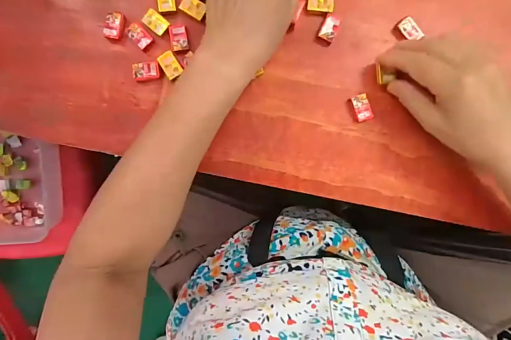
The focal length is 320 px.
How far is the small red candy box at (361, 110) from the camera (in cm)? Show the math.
Endpoints: (357, 95), (365, 121)
Real size ≈ 2.8 cm
Apparent size = √((365 - 357)² + (121 - 95)²) = 27 px
Distance = focal length × real size / apparent size = 320 × 2.8 / 27 = 33.2 cm
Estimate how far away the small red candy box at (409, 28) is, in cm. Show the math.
Endpoints: (402, 18), (419, 39)
Real size ≈ 2.7 cm
Apparent size = √((419 - 402)² + (39 - 18)²) = 27 px
Distance = focal length × real size / apparent size = 320 × 2.7 / 27 = 32.0 cm
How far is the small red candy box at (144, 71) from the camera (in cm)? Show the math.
Endpoints: (132, 71), (160, 71)
Real size ≈ 2.8 cm
Apparent size = 160 - 132 = 28 px
Distance = focal length × real size / apparent size = 320 × 2.8 / 28 = 32.0 cm
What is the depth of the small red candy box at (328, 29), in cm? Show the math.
Endpoints: (335, 16), (323, 41)
Real size ≈ 2.7 cm
Apparent size = √((335 - 323)² + (41 - 16)²) = 28 px
Distance = focal length × real size / apparent size = 320 × 2.7 / 28 = 30.9 cm
